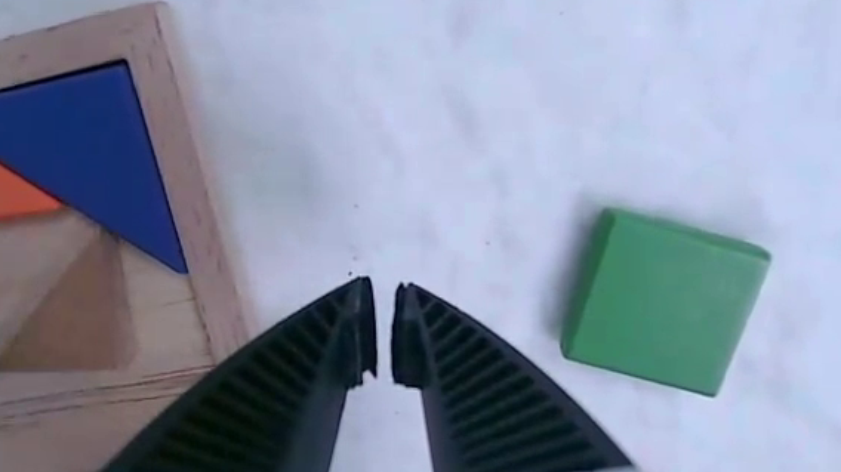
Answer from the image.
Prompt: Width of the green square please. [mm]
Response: ~37 millimeters.

